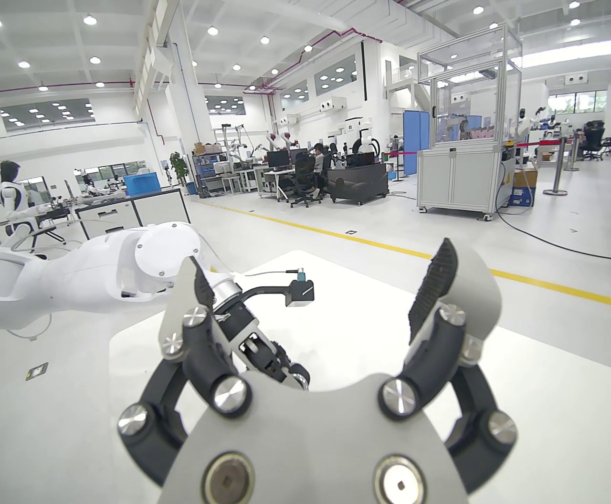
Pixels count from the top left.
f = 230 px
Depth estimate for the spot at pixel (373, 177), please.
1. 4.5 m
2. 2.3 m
1. 4.5 m
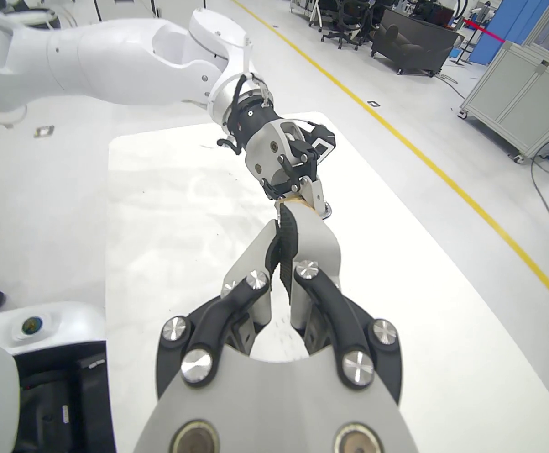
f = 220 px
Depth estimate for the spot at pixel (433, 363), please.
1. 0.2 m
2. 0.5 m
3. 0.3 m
3. 0.3 m
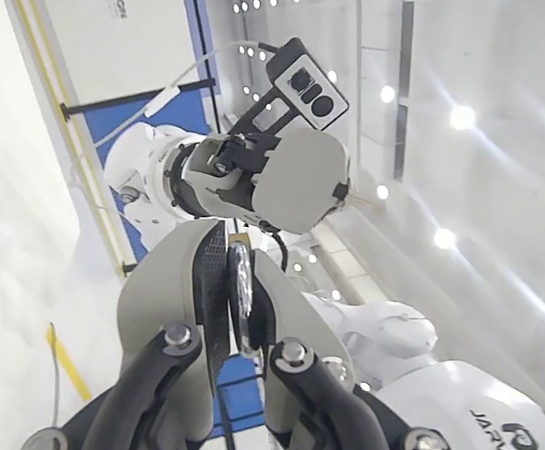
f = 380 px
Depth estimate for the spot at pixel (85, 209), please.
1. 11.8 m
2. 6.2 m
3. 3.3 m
3. 3.3 m
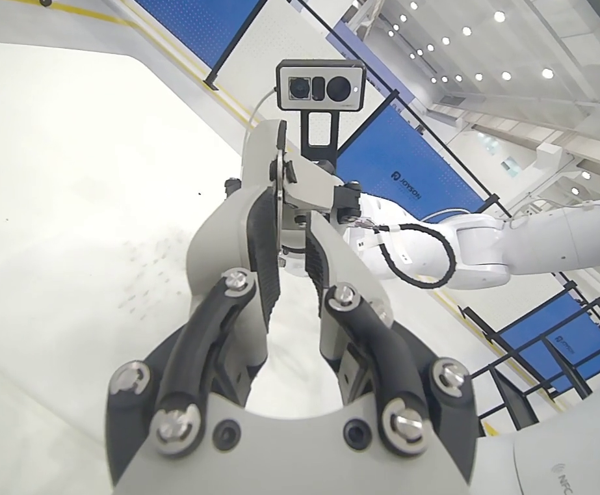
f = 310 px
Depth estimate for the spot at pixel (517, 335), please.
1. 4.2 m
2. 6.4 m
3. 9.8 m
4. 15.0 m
1. 4.2 m
